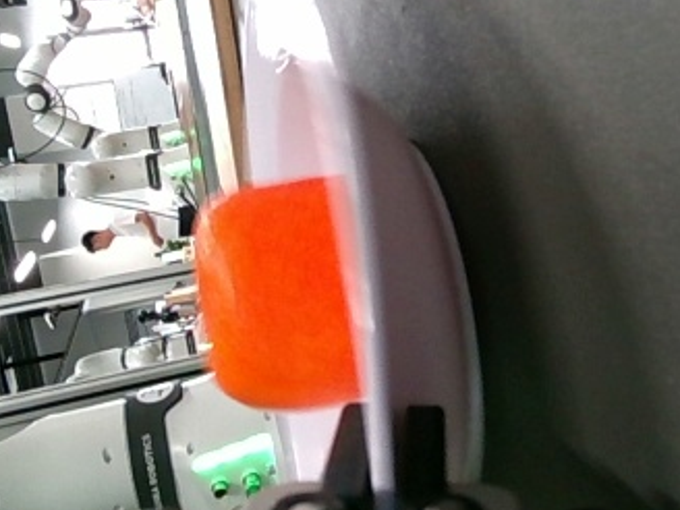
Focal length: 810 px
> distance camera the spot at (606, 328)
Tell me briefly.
That's 5.1 in.
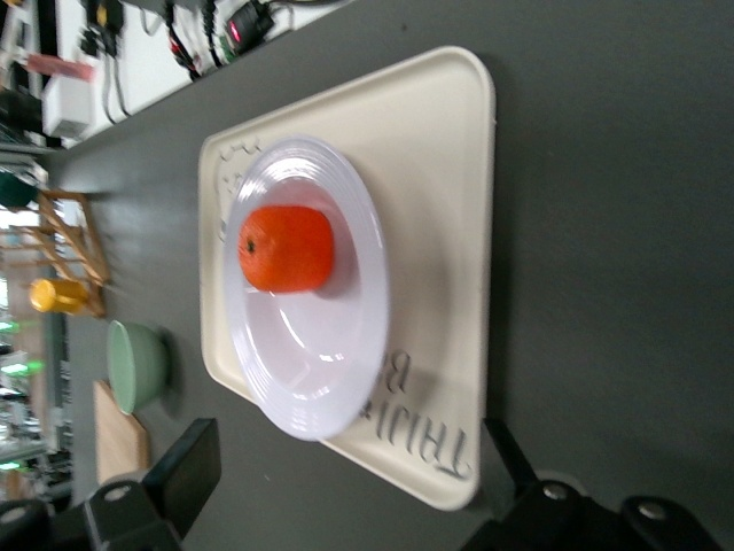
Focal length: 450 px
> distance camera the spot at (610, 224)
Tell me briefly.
That's 7.8 in.
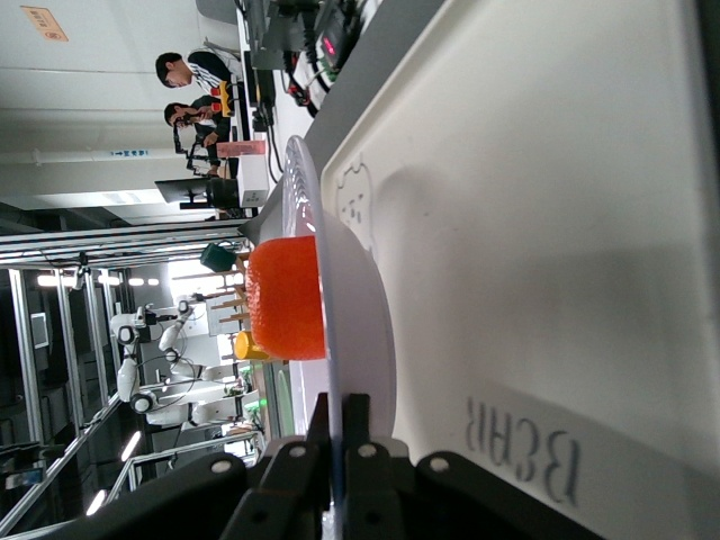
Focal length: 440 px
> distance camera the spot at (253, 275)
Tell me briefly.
That's 7.7 in.
